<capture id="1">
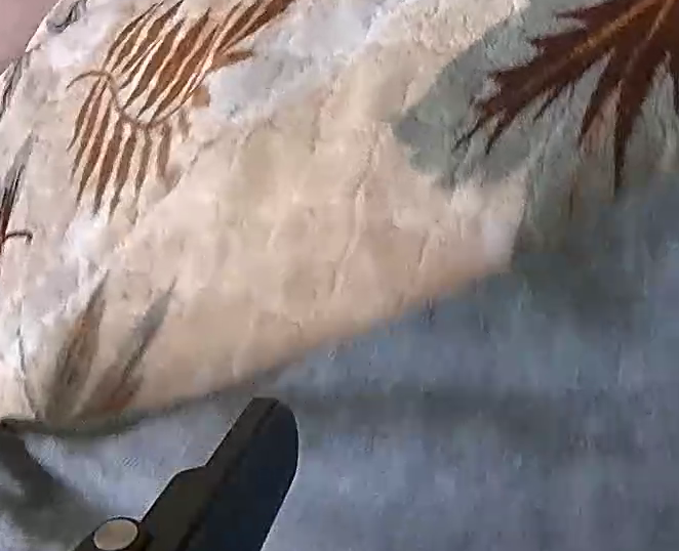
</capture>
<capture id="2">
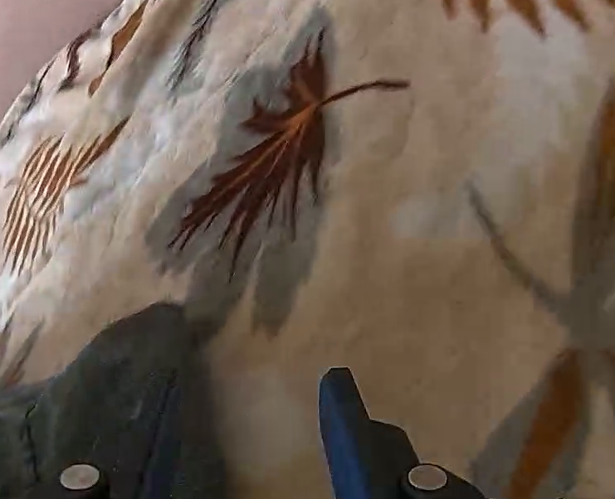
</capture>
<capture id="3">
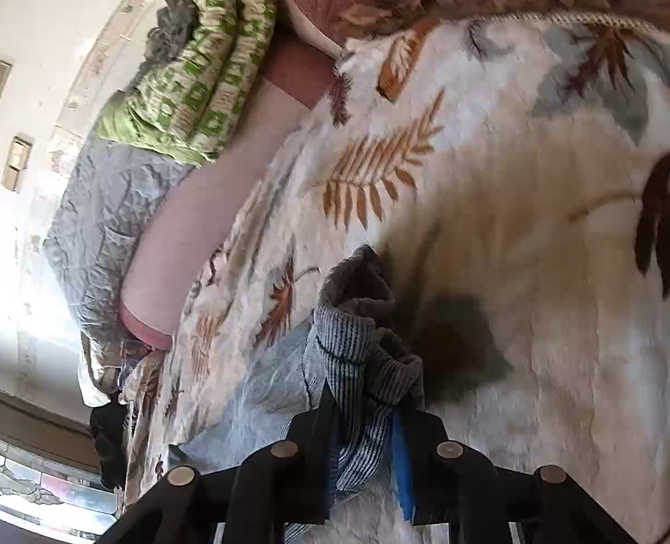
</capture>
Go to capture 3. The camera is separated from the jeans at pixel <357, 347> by 11 centimeters.
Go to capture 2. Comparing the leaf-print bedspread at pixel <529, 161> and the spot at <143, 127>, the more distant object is the spot at <143, 127>.
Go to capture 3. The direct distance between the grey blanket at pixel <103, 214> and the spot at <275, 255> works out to 50 centimeters.
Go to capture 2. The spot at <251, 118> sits 25 centimeters from the camera.
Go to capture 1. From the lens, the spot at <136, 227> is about 25 centimeters away.
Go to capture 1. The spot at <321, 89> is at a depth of 22 centimeters.
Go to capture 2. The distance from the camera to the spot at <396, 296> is 17 centimeters.
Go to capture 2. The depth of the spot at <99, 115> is 34 centimeters.
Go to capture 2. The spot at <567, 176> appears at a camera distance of 15 centimeters.
